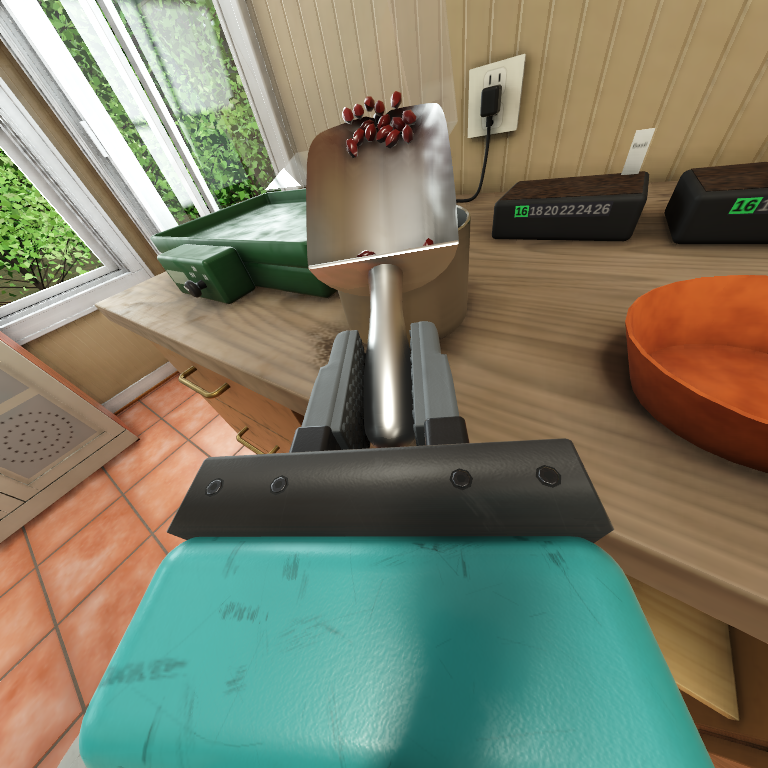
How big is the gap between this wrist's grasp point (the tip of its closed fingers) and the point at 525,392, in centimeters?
10.6

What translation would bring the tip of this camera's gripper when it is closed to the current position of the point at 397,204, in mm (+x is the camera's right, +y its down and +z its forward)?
(5, -97, 36)

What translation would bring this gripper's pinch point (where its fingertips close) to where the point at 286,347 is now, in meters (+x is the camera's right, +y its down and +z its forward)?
(-0.100, -0.024, 0.142)

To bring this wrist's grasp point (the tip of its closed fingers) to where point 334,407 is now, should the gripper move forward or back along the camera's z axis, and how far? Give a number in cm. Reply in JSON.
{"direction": "back", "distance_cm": 4.0}

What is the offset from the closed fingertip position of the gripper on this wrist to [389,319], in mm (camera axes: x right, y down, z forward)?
(-1, -16, -10)

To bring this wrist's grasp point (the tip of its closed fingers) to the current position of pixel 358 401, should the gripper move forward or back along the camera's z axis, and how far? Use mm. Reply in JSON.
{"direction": "back", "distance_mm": 25}

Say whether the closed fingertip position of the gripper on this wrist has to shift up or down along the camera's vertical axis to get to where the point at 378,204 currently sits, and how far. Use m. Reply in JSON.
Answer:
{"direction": "up", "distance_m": 0.100}

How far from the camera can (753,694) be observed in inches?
11.97

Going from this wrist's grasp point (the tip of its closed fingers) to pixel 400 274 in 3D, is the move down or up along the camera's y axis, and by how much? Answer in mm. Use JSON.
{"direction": "up", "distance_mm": 41}

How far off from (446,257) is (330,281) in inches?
2.31

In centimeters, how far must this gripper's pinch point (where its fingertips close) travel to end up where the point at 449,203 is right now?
8.1

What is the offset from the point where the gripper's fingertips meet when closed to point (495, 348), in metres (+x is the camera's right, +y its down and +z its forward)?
(0.085, -0.016, 0.087)

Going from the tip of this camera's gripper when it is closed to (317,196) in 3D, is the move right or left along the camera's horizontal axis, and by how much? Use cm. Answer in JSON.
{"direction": "left", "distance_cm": 4.0}

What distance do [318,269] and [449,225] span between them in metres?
0.07

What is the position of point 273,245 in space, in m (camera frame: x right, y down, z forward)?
(-0.127, -0.159, 0.315)

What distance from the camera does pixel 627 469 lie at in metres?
0.14

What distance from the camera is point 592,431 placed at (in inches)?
6.09

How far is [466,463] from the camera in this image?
6.2 cm

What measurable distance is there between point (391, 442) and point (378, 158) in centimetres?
18.9

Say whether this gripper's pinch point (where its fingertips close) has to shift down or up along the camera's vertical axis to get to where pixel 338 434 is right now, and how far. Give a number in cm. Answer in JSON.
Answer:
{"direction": "down", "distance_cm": 2.8}
